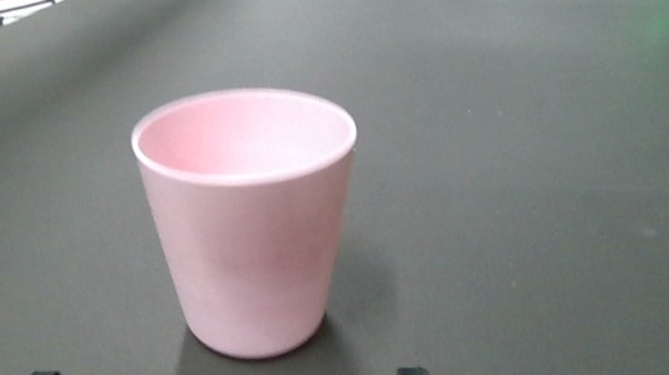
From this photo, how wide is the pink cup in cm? 6.5 cm
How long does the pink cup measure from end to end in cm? 10.1 cm
